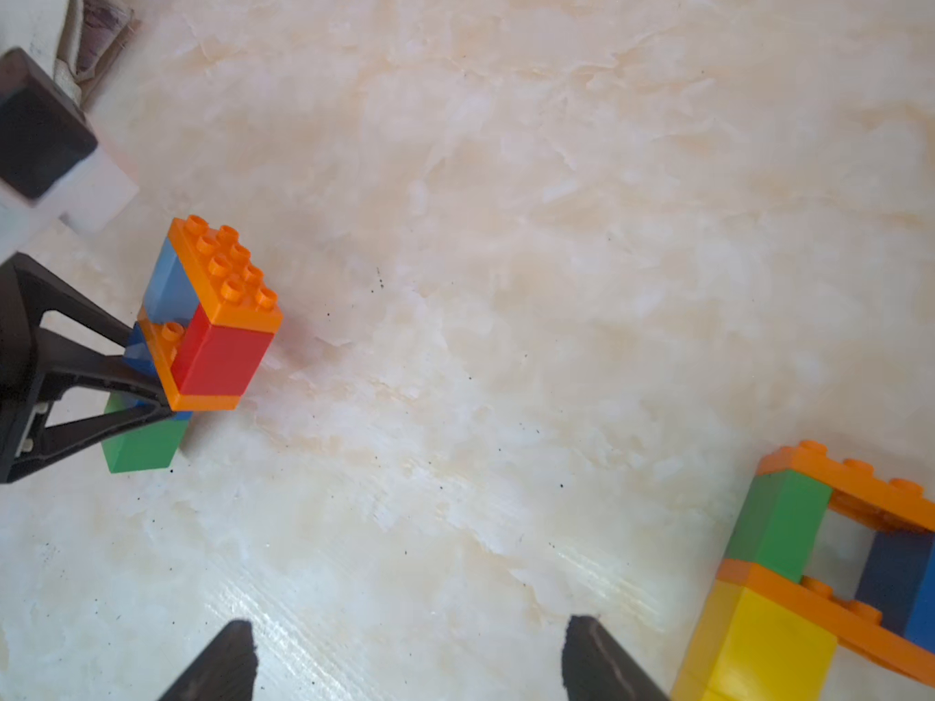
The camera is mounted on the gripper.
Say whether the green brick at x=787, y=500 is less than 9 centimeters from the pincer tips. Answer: no
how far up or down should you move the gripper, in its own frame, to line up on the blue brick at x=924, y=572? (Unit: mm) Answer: The TCP, moving up or down in the gripper's own frame to center on the blue brick at x=924, y=572, needs to go 46 millimeters down.
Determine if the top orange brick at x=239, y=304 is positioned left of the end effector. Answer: yes
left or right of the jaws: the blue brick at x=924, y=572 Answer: From what I can see, right.
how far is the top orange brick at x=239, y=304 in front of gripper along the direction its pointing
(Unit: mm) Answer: About 126 millimeters, forward only.
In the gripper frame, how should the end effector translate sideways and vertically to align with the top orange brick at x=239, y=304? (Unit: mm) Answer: It's 72 millimeters left and 29 millimeters up in the gripper's frame.
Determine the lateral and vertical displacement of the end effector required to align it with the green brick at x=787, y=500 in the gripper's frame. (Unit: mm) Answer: The alignment correction needed for the green brick at x=787, y=500 in the end effector's frame is 154 millimeters right and 35 millimeters down.
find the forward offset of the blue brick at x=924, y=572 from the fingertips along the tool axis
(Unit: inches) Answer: Approximately 2.5 inches.
